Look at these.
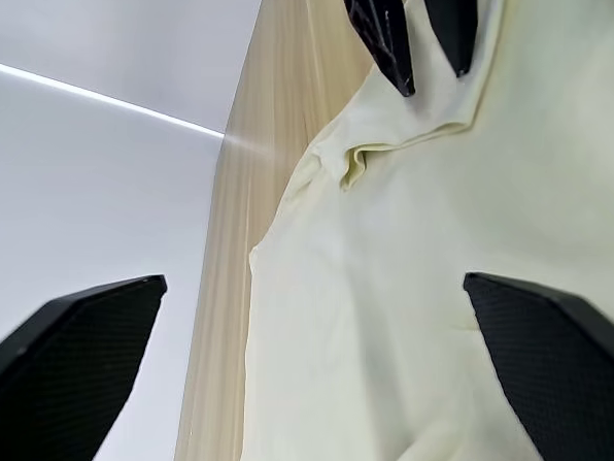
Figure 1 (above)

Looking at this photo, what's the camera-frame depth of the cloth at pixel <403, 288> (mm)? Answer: 163
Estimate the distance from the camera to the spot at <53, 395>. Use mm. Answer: 54
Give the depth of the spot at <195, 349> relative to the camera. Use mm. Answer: 650
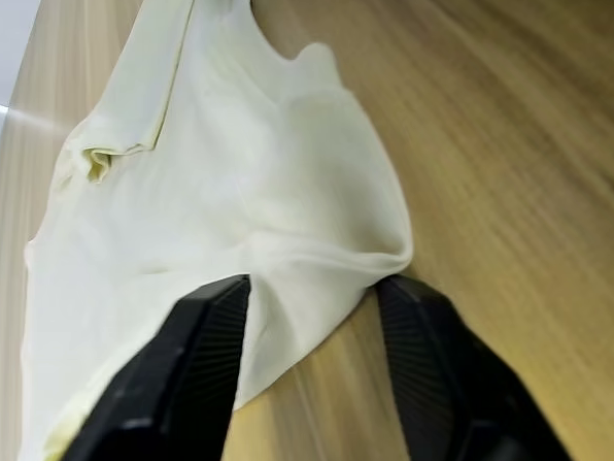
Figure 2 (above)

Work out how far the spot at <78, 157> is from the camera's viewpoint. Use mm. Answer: 252
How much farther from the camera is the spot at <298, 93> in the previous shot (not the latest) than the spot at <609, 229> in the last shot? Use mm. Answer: 320
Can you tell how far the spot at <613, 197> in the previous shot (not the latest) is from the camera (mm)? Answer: 95
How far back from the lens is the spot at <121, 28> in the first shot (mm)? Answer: 749
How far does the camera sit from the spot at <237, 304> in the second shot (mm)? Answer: 84
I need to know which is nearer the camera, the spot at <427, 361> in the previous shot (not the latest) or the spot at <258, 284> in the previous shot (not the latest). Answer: spot at <427, 361> in the previous shot (not the latest)
